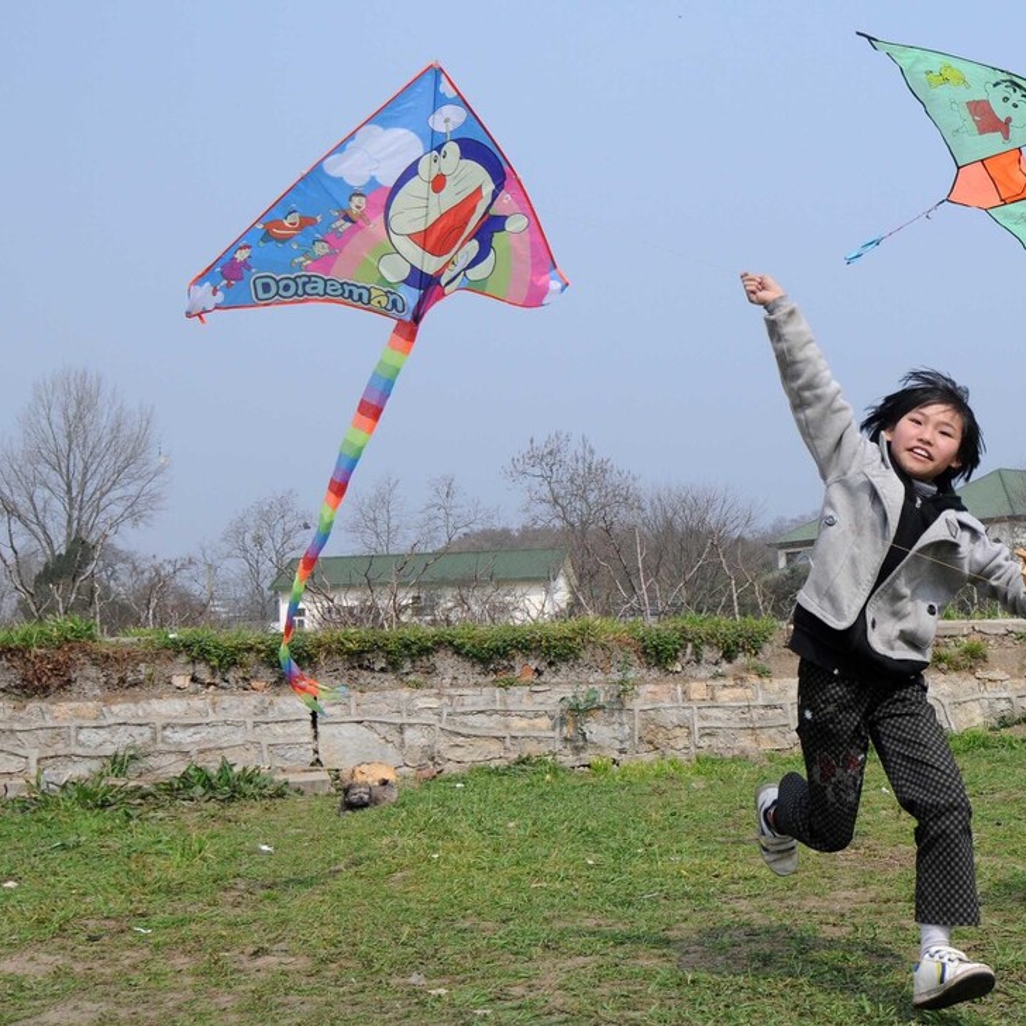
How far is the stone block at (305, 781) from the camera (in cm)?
899.2
